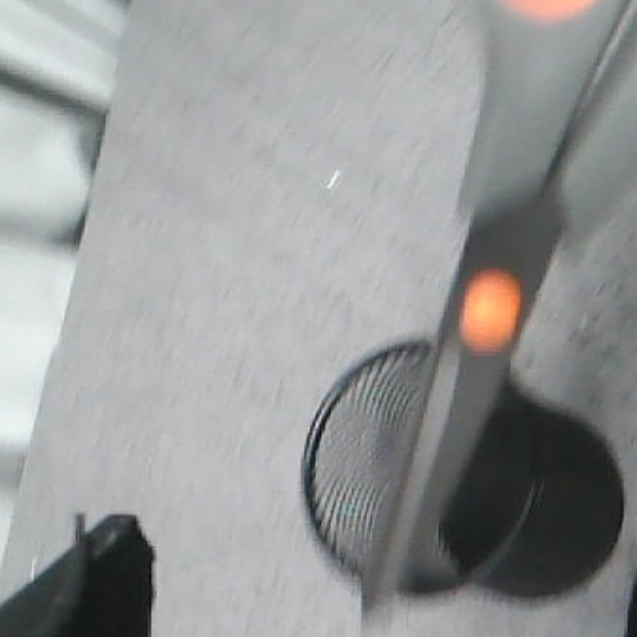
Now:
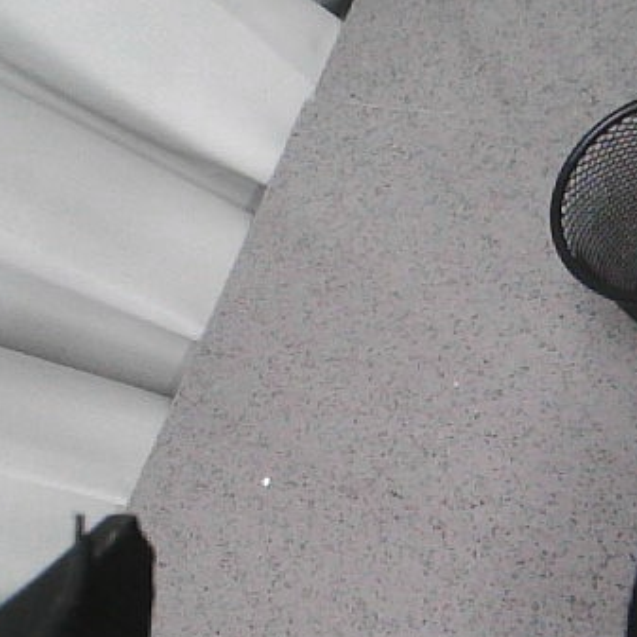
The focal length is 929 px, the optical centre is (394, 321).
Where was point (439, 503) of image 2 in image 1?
out of view
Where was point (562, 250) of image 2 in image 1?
[322, 550]
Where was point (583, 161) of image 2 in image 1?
[323, 437]
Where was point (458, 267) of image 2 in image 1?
[245, 527]
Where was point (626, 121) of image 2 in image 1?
[358, 384]
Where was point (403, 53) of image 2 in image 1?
[144, 287]
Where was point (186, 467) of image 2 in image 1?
out of view
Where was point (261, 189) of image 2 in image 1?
[21, 464]
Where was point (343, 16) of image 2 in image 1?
[77, 248]
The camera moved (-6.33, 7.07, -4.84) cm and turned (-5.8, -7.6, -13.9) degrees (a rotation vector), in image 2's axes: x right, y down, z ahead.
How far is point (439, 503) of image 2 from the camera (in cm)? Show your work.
Same point in image 1: out of view, so can't triangulate
Estimated depth ≈ 46.7 cm
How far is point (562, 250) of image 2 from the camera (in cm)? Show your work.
Same point in image 1: (322, 550)
Lens distortion: small
With the camera's turn undone = (322, 550) rotated by (5.8, 7.6, 13.9) degrees = (404, 444)
Disparity in y = 444 − 250 = 194 px
Pixels from centre = 444 − 321 = 123 px
Depth = (focal length × move down − pixels from centre × move ahead) / disparity = (929 × 7.07 − 123 × (-4.84)) / 194 = (6568.03 − (-595.32)) / 194 = 7163.35 / 194 = 36.9 cm
